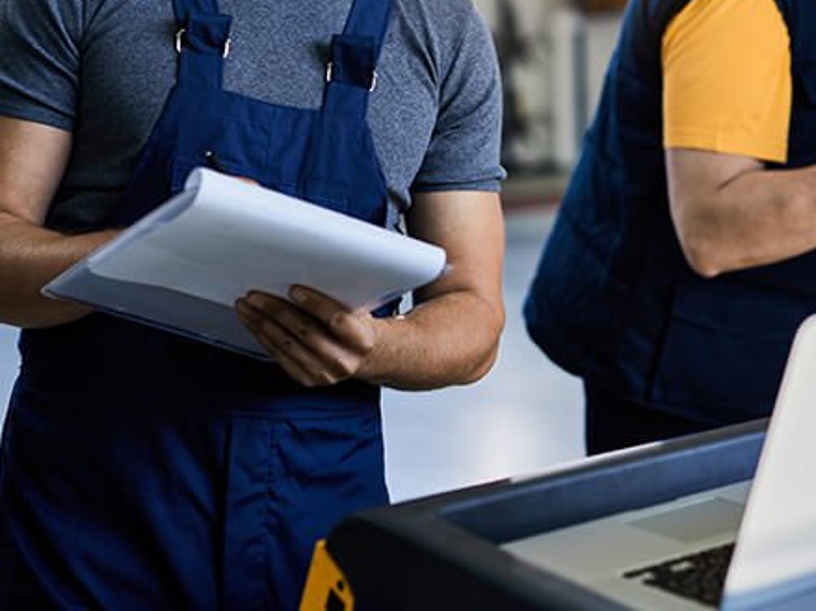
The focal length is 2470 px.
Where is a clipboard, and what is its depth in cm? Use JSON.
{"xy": [240, 260], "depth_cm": 177.2}
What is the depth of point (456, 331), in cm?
212.8
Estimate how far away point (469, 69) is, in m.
2.194
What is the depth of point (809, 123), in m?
2.517
